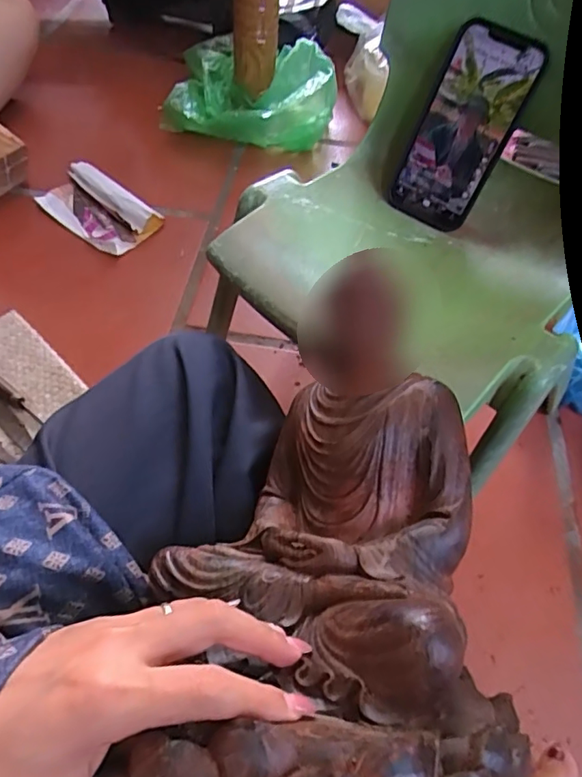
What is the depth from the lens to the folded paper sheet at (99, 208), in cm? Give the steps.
Edges: (68, 167), (157, 232)
Real size across the view ~ 17.6 cm
Size in pixels = sqrt((157 - 68)**2 + (232 - 167)**2) = 110 px
Focal length ~ 530 px
Depth = focal length * real size / size in pixels = 530 * 17.6 / 110 = 84.8 cm
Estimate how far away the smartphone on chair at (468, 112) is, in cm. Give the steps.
Edges: (511, 31), (423, 223)
Real size across the view ~ 19.0 cm
Size in pixels = sqrt((511 - 423)**2 + (223 - 31)**2) = 211 px
Depth = focal length * real size / size in pixels = 530 * 19.0 / 211 = 47.7 cm
